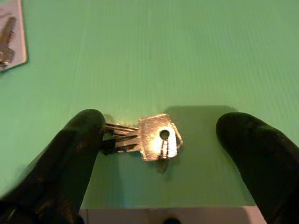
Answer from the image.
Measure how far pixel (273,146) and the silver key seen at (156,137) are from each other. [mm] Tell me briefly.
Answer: Straight line: 52 mm.
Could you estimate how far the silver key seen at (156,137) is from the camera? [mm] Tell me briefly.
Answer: 100 mm or so.
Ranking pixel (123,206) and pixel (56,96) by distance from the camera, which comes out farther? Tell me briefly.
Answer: Pixel (56,96), by depth.
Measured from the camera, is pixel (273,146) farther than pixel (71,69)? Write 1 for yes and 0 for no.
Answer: 0
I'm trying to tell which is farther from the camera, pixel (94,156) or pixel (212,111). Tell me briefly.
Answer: Pixel (212,111) is the more distant one.
